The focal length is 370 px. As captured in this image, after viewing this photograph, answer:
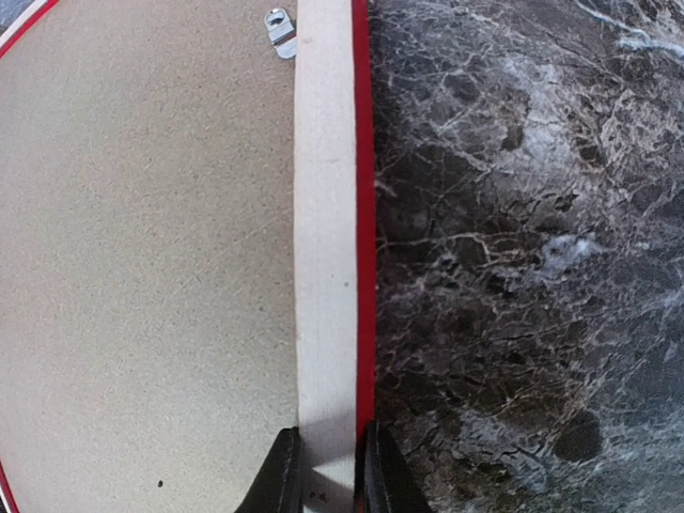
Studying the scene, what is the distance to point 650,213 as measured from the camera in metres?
0.074

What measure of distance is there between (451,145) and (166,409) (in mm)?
126

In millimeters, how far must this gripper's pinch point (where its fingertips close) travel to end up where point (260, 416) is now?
25

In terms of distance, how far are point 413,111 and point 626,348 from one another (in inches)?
3.59

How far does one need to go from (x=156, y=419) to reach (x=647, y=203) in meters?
0.173

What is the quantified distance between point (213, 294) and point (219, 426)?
0.044m

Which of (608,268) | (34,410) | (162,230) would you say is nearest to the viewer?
(608,268)

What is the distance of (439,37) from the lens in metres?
0.093

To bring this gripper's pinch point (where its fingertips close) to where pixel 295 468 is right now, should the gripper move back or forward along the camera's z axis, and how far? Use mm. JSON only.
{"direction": "back", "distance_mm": 23}

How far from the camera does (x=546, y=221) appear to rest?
0.085m

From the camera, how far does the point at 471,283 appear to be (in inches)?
3.62

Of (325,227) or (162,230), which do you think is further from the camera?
(162,230)

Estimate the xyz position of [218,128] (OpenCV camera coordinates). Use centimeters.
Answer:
(-3.6, -4.0, 10.6)

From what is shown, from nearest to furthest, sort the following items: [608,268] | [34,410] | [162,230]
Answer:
[608,268], [162,230], [34,410]

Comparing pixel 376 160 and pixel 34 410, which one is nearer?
pixel 376 160

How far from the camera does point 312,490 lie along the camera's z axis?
6.3 centimetres

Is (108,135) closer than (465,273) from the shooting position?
No

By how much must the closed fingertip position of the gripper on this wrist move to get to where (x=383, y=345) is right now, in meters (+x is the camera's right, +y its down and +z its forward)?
(0.014, -0.027, 0.006)

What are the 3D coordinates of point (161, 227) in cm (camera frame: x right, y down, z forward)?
(-5.6, -1.0, 11.2)

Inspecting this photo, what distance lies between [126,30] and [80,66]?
3.2cm

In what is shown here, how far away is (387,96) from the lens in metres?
0.099

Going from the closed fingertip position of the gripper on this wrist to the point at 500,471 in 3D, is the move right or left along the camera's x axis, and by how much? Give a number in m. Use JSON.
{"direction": "right", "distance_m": 0.050}

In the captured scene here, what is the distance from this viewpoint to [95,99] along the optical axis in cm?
12.3

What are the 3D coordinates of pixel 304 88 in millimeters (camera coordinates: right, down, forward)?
(-7, -40, 81)

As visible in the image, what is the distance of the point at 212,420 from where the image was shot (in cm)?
10.8

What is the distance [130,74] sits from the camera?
0.117 metres

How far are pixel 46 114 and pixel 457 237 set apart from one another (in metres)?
0.195
